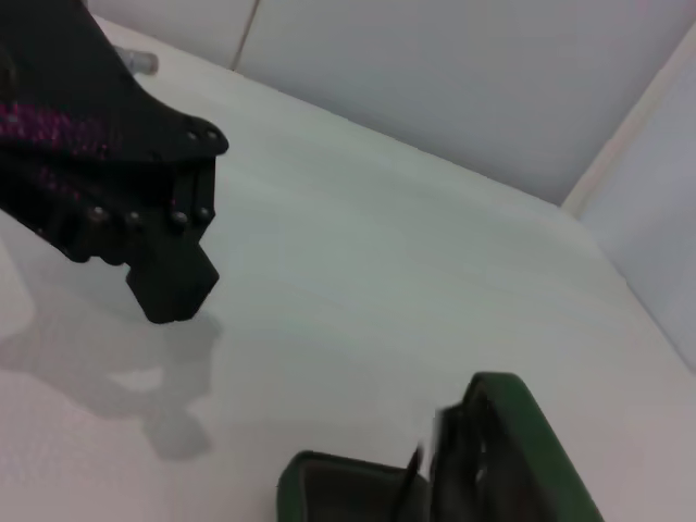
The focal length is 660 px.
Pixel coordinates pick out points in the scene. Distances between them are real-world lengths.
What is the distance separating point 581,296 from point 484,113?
22.1 centimetres

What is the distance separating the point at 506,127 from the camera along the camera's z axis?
0.706m

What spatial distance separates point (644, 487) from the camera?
40.0cm

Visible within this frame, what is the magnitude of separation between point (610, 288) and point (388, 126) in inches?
10.89

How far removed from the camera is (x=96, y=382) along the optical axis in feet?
0.926

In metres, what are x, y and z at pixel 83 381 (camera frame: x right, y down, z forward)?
(-0.114, 0.050, 0.280)

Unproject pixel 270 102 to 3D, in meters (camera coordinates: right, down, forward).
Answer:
(-0.081, -0.153, 0.631)

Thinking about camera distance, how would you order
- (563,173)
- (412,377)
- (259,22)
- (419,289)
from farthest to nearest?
(563,173)
(259,22)
(419,289)
(412,377)

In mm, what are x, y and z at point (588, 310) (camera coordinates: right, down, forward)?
(205, 42, 581)

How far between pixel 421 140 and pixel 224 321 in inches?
16.37

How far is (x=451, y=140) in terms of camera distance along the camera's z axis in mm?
704

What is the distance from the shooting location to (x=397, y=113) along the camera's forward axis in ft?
2.230

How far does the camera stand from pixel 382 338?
15.91 inches

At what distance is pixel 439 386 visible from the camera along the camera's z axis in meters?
0.393

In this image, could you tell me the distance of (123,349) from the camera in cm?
30.3

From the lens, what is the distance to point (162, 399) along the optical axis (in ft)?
0.954

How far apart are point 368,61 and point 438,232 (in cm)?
19.7

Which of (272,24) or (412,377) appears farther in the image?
(272,24)

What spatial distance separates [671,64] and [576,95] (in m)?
0.095

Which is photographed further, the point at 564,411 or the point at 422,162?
the point at 422,162

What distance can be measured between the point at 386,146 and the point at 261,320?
36.6 centimetres

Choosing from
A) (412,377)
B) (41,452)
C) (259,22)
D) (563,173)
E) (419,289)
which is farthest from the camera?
(563,173)
